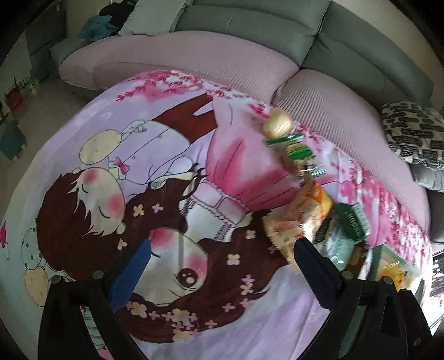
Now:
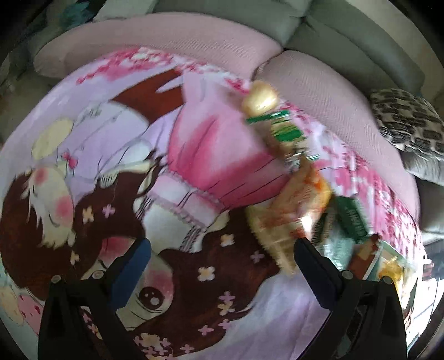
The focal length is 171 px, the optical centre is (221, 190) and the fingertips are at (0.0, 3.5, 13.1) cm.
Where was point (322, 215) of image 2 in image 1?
[325, 220]
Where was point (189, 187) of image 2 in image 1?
[222, 194]
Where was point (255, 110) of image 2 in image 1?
[273, 134]
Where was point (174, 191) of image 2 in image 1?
[211, 196]
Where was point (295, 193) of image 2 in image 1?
[299, 204]
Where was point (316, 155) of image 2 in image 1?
[323, 170]
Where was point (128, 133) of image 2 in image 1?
[173, 149]
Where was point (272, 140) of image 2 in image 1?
[287, 159]
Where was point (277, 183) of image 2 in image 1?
[289, 193]
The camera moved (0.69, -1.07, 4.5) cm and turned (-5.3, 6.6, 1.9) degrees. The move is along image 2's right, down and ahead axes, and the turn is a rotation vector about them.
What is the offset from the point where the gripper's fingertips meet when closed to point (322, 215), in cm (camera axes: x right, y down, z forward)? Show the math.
Match in image 1: (325, 220)
Lens distortion: too large to triangulate
Depth ≈ 14.2 cm
Right of the camera ≈ 9.7 cm
Down from the camera ≈ 2.4 cm
From the fingertips = (right, down, depth) - fingertips = (9.7, 2.4, 14.2) - (0.0, 3.5, 13.1) = (9.7, -1.1, 1.1) cm
Would closing now pinch that exact spot? no
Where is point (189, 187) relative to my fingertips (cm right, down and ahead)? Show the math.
Match in image 1: (222, 194)
Lens distortion: too large to triangulate
Depth ≈ 14.0 cm
Right of the camera = (x - centre x) × depth / focal length = (189 - 221) × 14.0 / 171 = -2.6 cm
Down from the camera = (y - centre y) × depth / focal length = (187 - 190) × 14.0 / 171 = -0.2 cm
From the fingertips = (right, down, depth) - fingertips = (-2.6, -0.2, 14.0) - (0.0, 3.5, 13.1) = (-2.6, -3.7, 0.9) cm
Would closing now pinch that exact spot? no
